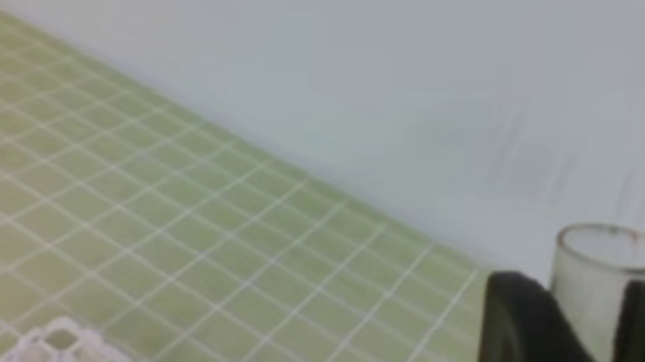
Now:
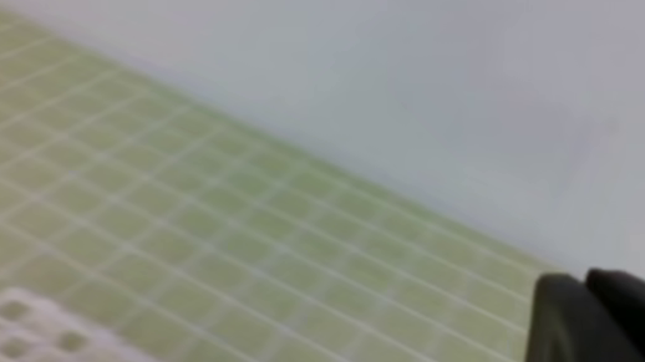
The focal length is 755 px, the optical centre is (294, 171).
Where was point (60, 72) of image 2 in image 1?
[121, 107]
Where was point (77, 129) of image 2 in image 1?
[134, 164]
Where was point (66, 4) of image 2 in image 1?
[130, 42]
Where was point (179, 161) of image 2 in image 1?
[228, 197]
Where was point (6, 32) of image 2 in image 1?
[74, 67]
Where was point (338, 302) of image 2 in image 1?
[372, 346]
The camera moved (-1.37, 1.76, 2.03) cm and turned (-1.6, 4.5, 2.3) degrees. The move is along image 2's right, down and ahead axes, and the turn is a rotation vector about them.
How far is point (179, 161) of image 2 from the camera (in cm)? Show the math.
In image 1: (228, 197)
Lens distortion: small
With the camera's turn undone = (228, 197) rotated by (1.6, -4.5, -2.3) degrees = (168, 180)
Disparity in y = 180 - 161 = 19 px
Pixels from centre = 180 - 171 = 9 px
Depth = (focal length · move down - pixels from centre · move ahead) / disparity = (755 · 1.76 - 9 · 2.03) / 19 = (1328.8 - 18.27) / 19 = 1310.53 / 19 = 69.0 cm
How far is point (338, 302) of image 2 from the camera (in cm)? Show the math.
In image 1: (372, 346)
Lens distortion: small
With the camera's turn undone = (372, 346) rotated by (1.6, -4.5, -2.3) degrees = (319, 321)
Disparity in x = 319 - 338 = -19 px
Pixels from centre = 319 - 294 = 25 px
Depth = (focal length · move right - pixels from centre · move ahead) / disparity = (755 · (-1.37) - 25 · 2.03) / (-19) = (-1034.35 - 50.75) / (-19) = -1085.1 / (-19) = 57.1 cm
